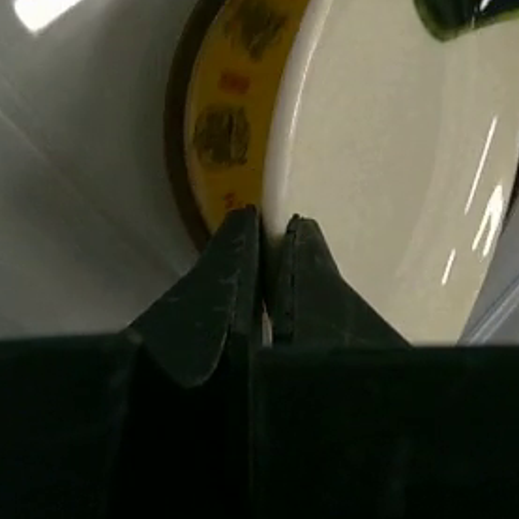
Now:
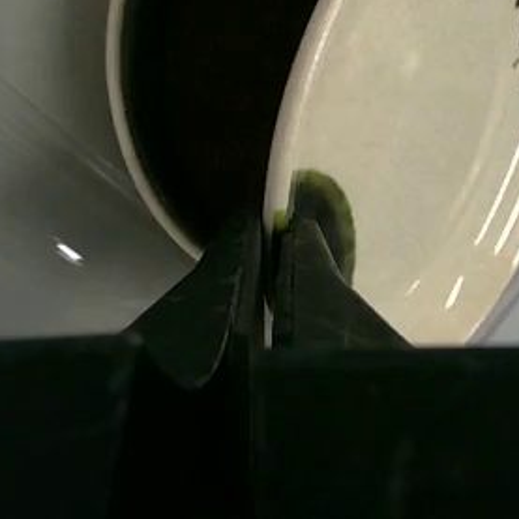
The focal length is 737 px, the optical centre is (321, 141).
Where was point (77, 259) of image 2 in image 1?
hidden
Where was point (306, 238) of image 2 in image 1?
on the gripper
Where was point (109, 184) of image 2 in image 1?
hidden
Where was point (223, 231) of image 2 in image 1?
on the gripper
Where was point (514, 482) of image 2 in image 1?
on the gripper
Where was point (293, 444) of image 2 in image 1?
on the gripper
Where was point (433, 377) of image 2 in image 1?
on the gripper
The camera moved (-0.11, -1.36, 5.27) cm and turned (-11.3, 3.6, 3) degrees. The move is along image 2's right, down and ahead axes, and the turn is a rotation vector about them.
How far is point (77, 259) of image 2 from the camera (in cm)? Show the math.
In image 1: hidden, so can't triangulate
Estimated depth ≈ 21.0 cm
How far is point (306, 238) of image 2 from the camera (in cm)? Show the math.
In image 1: it moves with the camera, so can't triangulate
Estimated depth ≈ 12.5 cm
